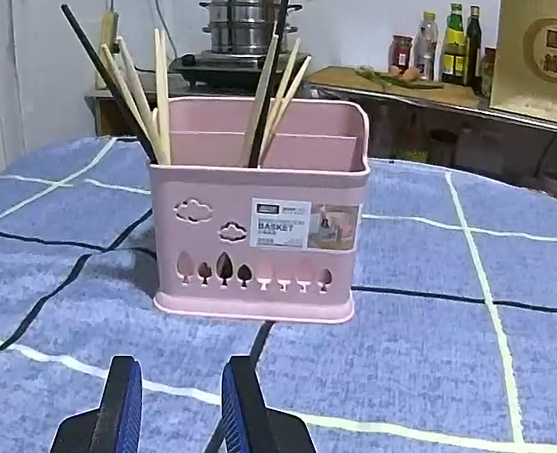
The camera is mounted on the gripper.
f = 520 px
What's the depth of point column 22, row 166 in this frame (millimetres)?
659 mm
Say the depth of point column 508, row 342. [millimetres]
338 mm
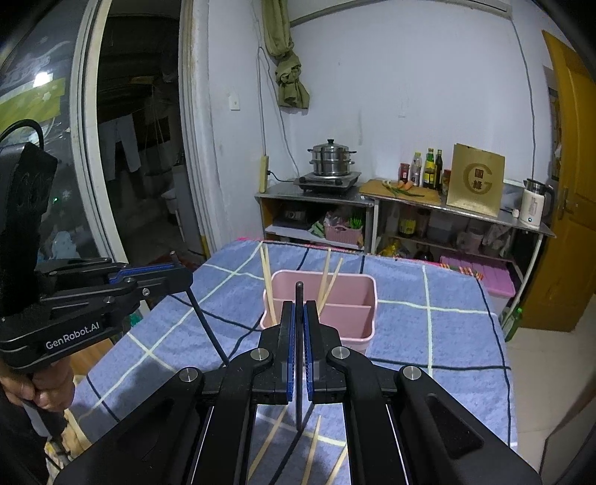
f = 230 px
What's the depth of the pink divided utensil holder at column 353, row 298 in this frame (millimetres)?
338 mm
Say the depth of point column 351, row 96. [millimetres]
1293 mm
